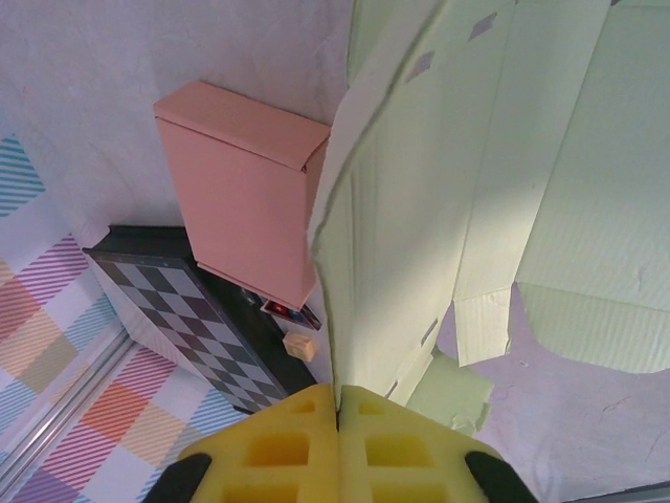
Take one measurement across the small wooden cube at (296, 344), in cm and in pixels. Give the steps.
Actual span ≈ 4.1 cm
Endpoints: (283, 339), (315, 353)
Span in pixels = √((315 - 283)² + (353 - 339)²) = 35 px
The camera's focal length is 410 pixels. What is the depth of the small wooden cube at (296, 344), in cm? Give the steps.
Depth = focal length × actual span / span in pixels = 410 × 4.1 / 35 = 48.0 cm
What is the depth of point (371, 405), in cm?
8.0
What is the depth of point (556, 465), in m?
0.417
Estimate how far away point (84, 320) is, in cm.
70.6
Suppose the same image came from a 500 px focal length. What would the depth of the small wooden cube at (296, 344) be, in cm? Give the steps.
Depth = focal length × actual span / span in pixels = 500 × 4.1 / 35 = 58.6 cm
